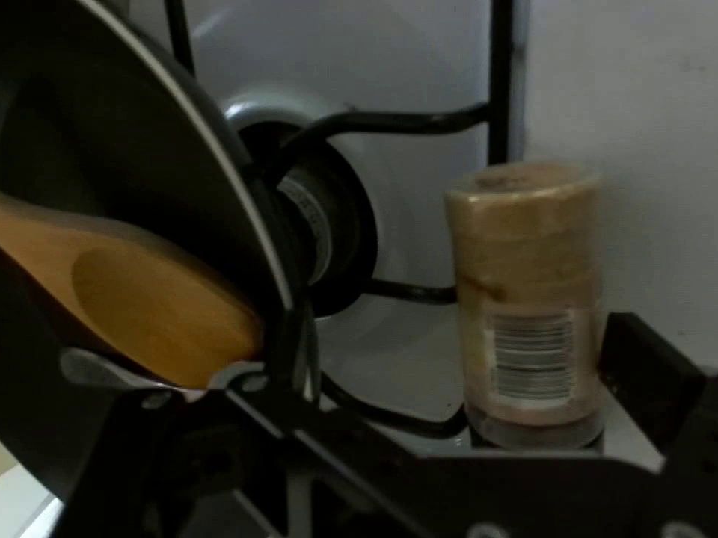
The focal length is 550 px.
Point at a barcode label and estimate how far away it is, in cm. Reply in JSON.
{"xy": [533, 357], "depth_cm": 16.5}
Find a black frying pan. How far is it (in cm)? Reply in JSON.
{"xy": [51, 142], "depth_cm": 24.1}
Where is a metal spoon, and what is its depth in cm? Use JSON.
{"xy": [96, 370], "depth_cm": 28.5}
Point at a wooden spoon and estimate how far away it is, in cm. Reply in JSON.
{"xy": [164, 305], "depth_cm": 21.2}
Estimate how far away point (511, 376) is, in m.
0.169
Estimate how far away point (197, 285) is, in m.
0.204
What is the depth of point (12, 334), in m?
0.292
